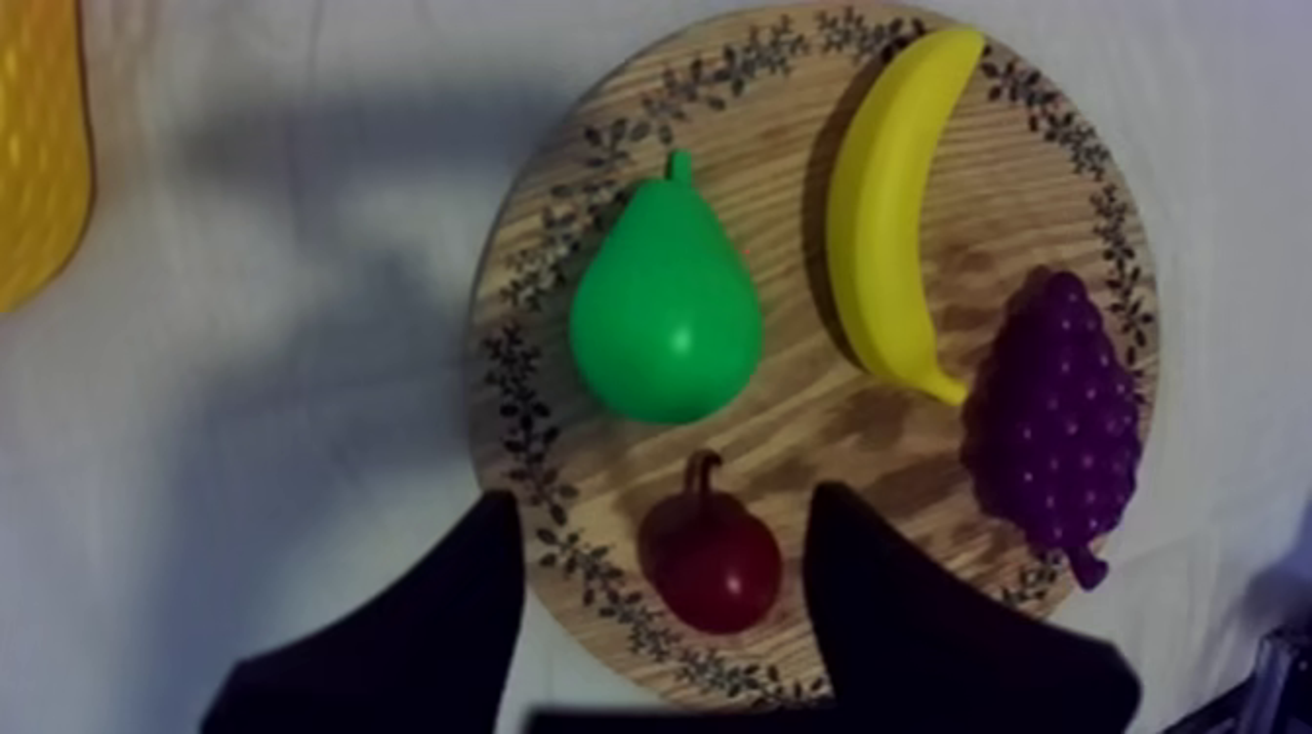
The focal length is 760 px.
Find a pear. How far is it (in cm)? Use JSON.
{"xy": [666, 307], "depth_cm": 25.0}
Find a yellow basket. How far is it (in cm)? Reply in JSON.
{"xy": [43, 108], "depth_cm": 22.1}
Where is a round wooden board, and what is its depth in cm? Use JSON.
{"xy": [740, 92], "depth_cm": 29.0}
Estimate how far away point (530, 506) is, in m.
0.310
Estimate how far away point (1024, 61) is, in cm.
29.6
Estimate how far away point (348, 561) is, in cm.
30.8
